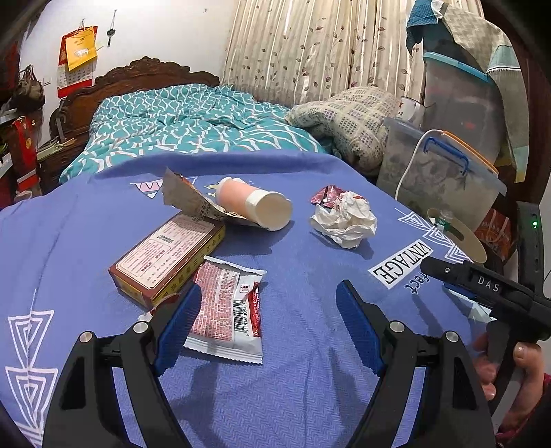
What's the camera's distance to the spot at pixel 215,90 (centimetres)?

181.3 centimetres

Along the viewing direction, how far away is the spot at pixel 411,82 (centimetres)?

80.0 centimetres

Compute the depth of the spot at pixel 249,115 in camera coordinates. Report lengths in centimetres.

108.8 centimetres

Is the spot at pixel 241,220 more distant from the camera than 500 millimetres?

No

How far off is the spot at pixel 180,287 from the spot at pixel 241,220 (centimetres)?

10.1 centimetres

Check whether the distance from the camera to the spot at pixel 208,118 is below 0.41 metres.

No

